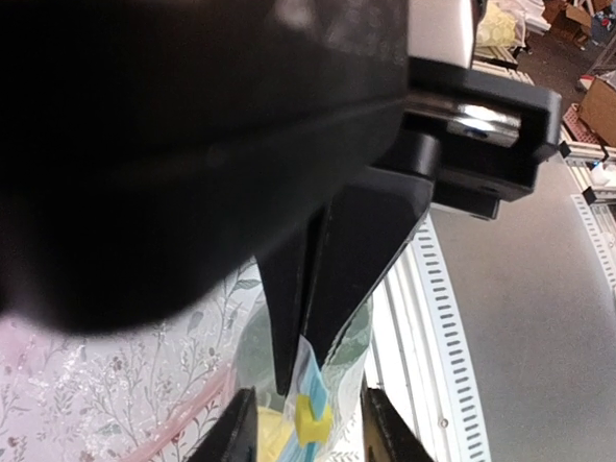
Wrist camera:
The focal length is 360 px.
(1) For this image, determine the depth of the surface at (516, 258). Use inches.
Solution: approximately 17.1 in
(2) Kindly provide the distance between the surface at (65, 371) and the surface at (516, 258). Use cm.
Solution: approximately 56.5 cm
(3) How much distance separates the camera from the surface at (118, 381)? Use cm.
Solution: approximately 29.3 cm
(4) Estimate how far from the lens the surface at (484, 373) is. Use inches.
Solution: approximately 13.8 in
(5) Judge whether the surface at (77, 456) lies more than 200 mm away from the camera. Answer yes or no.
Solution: yes
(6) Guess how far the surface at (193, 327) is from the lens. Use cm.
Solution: approximately 33.3 cm
